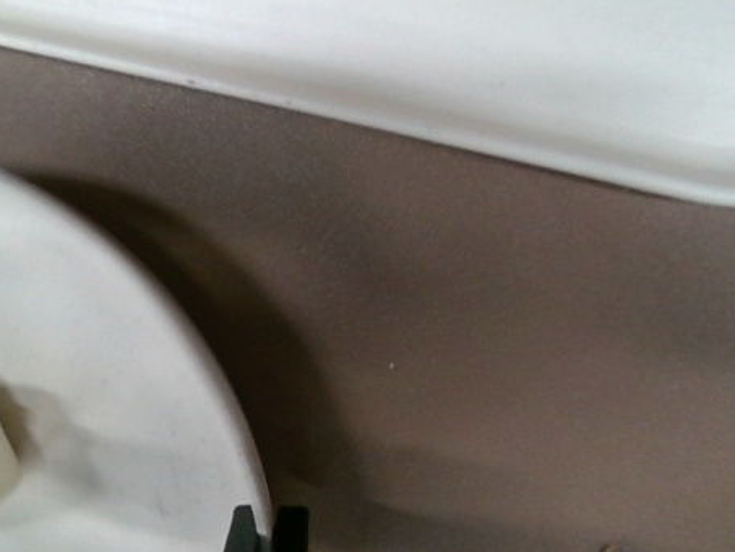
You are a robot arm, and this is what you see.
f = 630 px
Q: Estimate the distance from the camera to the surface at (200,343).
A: ~6.2 in.
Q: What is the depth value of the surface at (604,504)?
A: ~5.6 in.
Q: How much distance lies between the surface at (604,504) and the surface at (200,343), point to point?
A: ~4.0 in.
